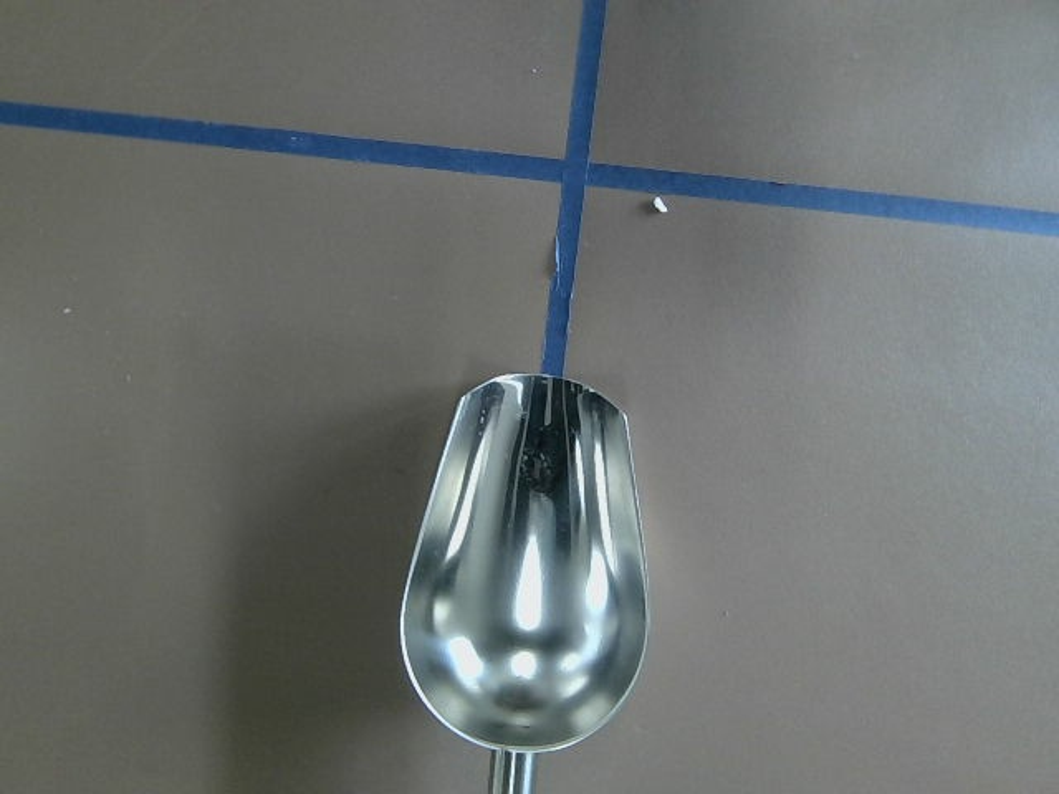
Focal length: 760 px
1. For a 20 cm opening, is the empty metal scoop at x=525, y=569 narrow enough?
yes
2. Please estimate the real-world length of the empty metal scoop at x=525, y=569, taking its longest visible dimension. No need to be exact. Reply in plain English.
Measured end to end, the empty metal scoop at x=525, y=569 is approximately 15 cm.
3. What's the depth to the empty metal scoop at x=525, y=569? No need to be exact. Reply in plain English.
The empty metal scoop at x=525, y=569 appears at a camera distance of 31 cm.
